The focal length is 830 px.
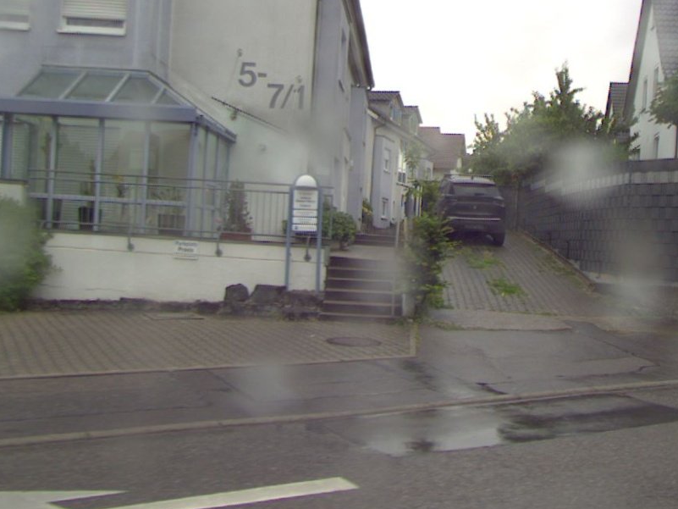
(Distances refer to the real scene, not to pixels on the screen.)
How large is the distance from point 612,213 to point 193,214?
783 cm

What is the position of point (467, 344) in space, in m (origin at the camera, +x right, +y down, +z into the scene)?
(1.68, 1.12, 10.81)

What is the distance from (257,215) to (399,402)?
6436 millimetres

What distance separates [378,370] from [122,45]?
10264 millimetres

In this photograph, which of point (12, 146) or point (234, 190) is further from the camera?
point (12, 146)

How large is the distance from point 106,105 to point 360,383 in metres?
8.57

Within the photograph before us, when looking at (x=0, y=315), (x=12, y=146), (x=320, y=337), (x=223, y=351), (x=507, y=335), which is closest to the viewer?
(x=223, y=351)

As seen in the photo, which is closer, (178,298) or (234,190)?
(178,298)

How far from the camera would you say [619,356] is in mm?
10266

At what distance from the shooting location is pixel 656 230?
1420 centimetres

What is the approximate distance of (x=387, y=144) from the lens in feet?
158

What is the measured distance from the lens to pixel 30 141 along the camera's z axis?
1671 centimetres

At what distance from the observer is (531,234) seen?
22.9 m

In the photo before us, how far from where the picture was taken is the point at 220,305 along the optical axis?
1368 cm

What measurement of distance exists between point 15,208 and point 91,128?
3.23 metres

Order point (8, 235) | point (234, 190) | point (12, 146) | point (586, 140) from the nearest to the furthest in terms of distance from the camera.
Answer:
point (8, 235), point (234, 190), point (12, 146), point (586, 140)

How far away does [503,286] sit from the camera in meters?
15.0

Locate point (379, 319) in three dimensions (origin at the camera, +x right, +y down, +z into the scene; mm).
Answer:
(620, 941, 12499)

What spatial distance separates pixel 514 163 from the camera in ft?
84.0

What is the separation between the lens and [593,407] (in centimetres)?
749

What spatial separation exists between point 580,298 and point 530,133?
35.9 ft

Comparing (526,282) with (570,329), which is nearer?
(570,329)

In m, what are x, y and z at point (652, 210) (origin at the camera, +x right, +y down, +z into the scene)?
(5.47, -0.74, 14.25)
